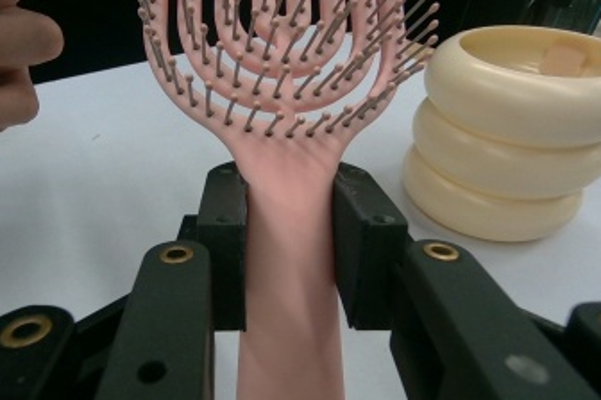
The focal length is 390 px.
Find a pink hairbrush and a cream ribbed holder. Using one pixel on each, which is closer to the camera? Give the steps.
Pink hairbrush: at (279, 50), depth ≈ 9.6 cm
Cream ribbed holder: at (524, 111), depth ≈ 17.5 cm
Comparison: 9.6 < 17.5
Closer: pink hairbrush
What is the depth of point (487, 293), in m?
0.06
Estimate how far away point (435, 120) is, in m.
0.22
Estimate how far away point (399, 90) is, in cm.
39.9
